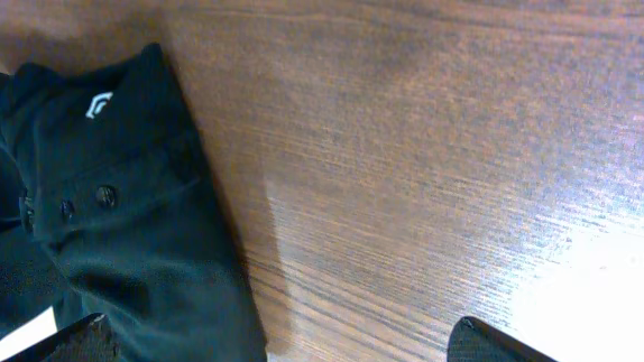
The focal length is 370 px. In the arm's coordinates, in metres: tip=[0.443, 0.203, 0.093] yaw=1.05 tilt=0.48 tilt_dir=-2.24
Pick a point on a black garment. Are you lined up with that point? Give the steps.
Black garment: pixel (109, 244)
Where the gripper would land: (376, 208)
Offset right in the picture: about -0.134 m
Offset up in the picture: about -0.028 m
Picture right, in the arm's axes = (cos(yaw), sin(yaw)) = (cos(1.05), sin(1.05)) = (0.498, 0.867)
Picture up, in the arm's axes = (-sin(yaw), cos(yaw)) = (-0.867, 0.498)
Move = offset right * picture right + offset up * picture up = -0.134 * (0.498, 0.867) + (-0.028) * (-0.867, 0.498) = (-0.042, -0.130) m
Target = tip + move = (0.443, 0.203) + (-0.042, -0.130) = (0.401, 0.073) m
Distance to move = sqrt((-0.042)^2 + (-0.130)^2) = 0.137 m
Lined up (within 0.02 m)? 0.137 >= 0.02, so no
